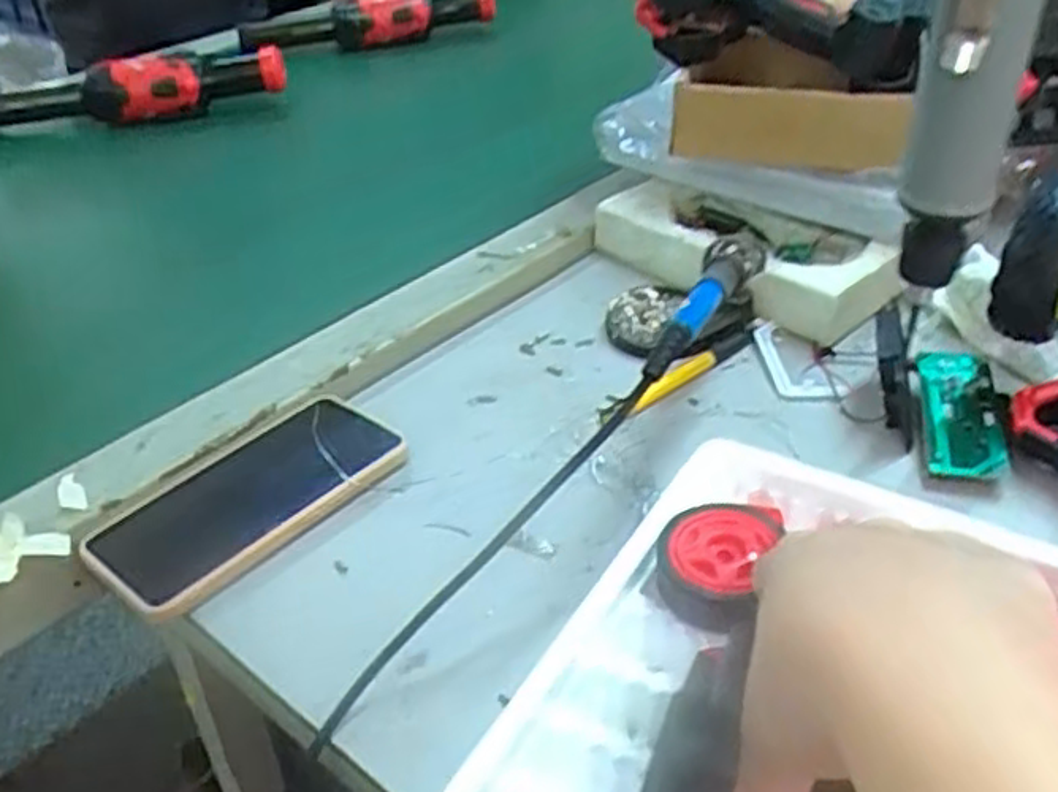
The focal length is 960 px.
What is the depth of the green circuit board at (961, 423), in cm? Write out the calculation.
Edges: (956, 352), (967, 479)
True span across the view ~ 7.1 cm
Span in pixels = sqrt((967 - 956)**2 + (479 - 352)**2) = 127 px
Distance from the camera = focal length * true span / span in pixels = 960 * 7.1 / 127 = 53.7 cm
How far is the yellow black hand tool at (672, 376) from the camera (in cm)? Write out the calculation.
Edges: (601, 423), (753, 332)
True span across the view ~ 10.8 cm
Span in pixels = sqrt((753 - 601)**2 + (423 - 332)**2) = 177 px
Distance from the camera = focal length * true span / span in pixels = 960 * 10.8 / 177 = 58.6 cm
